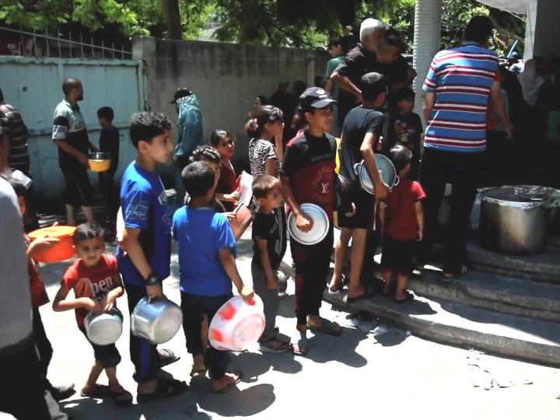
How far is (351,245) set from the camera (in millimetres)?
5308

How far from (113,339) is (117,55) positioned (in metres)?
9.03

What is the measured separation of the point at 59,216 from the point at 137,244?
5.27 meters

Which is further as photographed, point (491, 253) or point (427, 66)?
point (427, 66)

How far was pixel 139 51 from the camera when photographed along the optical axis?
971 centimetres

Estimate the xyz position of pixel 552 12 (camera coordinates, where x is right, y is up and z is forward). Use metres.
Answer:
(4.17, 3.03, 9.13)

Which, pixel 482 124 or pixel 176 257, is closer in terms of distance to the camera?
pixel 482 124

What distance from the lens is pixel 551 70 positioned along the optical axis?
891cm

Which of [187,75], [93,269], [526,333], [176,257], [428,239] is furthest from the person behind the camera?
[187,75]

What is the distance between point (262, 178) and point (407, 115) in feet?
5.10

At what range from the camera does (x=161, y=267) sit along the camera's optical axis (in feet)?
12.0

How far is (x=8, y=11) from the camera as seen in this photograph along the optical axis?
36.5 feet

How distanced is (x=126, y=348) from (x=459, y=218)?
2686mm

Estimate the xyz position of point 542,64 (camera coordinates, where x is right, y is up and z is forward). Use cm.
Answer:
(385, 214, 876)

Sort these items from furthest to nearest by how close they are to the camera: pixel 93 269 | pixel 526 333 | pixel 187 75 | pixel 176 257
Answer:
pixel 187 75, pixel 176 257, pixel 526 333, pixel 93 269

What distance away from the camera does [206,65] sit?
10.6m

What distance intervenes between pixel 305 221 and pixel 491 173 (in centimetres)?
402

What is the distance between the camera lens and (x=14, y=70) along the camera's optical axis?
8244 mm

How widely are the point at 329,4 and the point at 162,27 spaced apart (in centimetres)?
535

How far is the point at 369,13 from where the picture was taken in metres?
14.7

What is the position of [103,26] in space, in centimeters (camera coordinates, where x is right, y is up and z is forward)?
(-389, 404, 1377)

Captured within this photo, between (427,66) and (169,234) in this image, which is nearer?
(169,234)

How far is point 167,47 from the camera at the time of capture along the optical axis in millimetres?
9973
